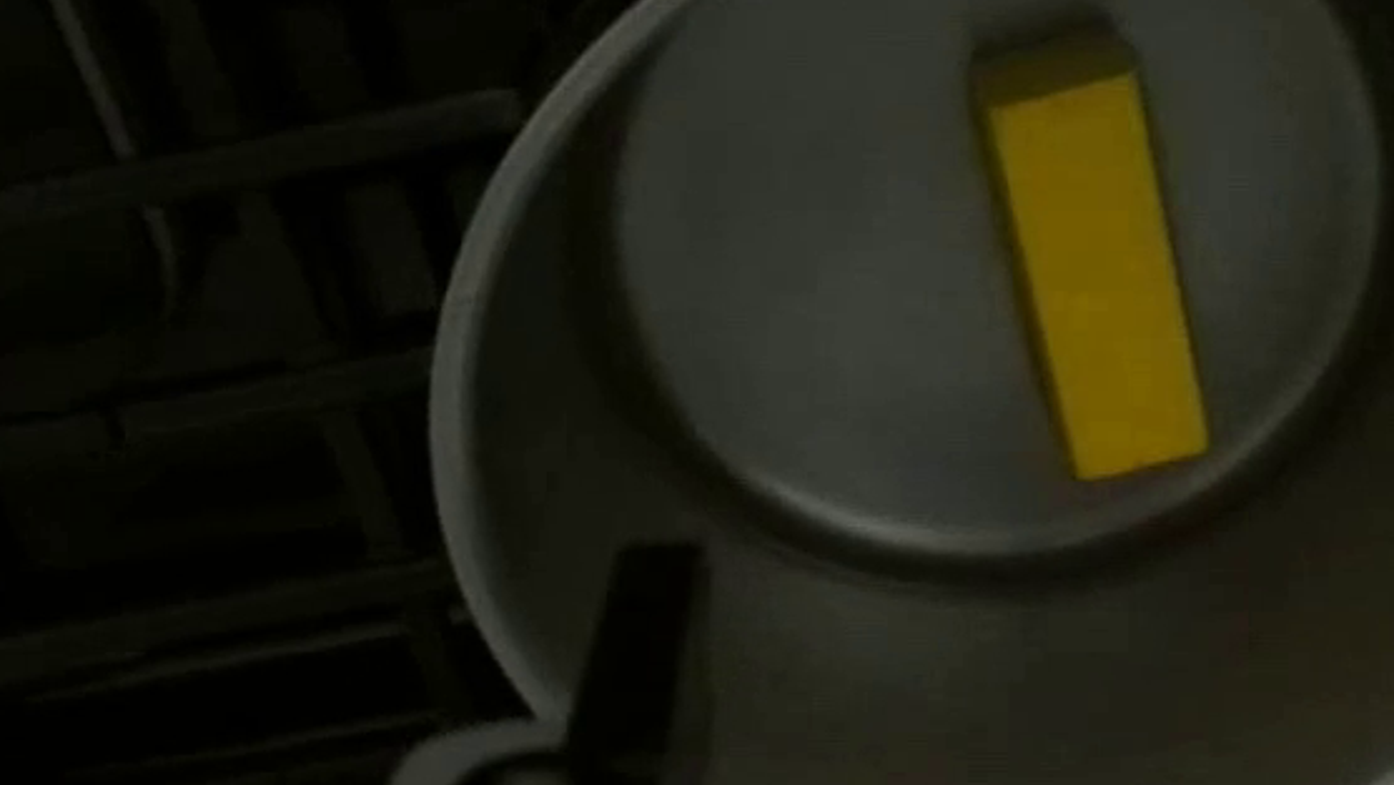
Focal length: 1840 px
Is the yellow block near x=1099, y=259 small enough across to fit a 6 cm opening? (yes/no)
yes
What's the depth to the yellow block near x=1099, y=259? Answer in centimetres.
Estimated at 33.6 cm.
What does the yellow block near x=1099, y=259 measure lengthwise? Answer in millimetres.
around 84 mm
